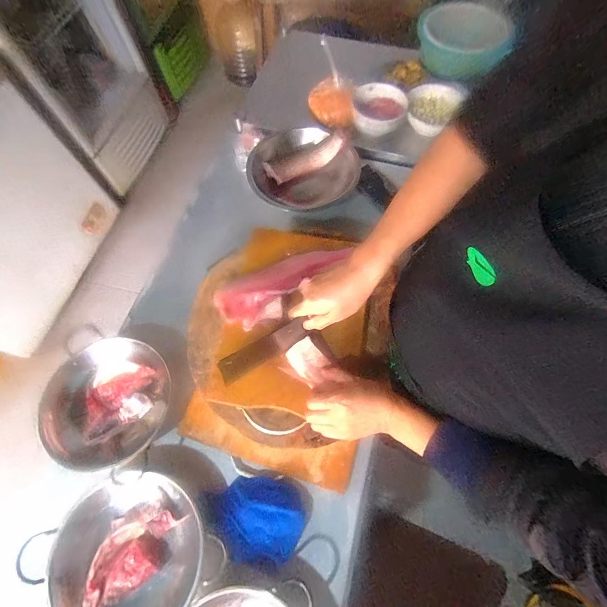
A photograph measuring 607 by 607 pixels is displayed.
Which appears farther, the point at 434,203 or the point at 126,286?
the point at 126,286

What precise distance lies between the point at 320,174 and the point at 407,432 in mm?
657

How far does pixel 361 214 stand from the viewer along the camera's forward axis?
829 mm

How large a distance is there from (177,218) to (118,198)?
337 millimetres

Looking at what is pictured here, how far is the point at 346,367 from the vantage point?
1.703 feet

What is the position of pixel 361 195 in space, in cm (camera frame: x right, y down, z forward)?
(15.1, -28.5, 82.3)

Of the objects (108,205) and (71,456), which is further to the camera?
(108,205)

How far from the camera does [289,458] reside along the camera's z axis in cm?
59.0

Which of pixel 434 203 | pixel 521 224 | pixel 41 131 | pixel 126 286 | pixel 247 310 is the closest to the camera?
pixel 521 224

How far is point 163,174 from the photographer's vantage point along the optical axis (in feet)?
5.184

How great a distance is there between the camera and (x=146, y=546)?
0.526m

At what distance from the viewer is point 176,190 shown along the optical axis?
1.688 metres

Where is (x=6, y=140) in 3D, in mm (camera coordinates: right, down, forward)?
(-974, -532, 1025)

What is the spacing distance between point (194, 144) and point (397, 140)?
1.279 m

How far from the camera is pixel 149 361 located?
2.130 feet

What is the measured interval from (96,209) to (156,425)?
1274 millimetres

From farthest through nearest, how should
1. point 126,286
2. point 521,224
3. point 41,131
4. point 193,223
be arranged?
point 126,286 → point 41,131 → point 193,223 → point 521,224

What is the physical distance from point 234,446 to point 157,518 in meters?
0.168

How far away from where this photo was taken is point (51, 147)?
115.5 centimetres

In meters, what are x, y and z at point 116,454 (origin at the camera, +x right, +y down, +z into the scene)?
(-0.340, 0.274, 0.570)

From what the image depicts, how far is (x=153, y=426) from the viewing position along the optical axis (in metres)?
0.617

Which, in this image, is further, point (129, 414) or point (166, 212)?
point (166, 212)

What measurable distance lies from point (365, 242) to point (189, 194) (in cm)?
158.9
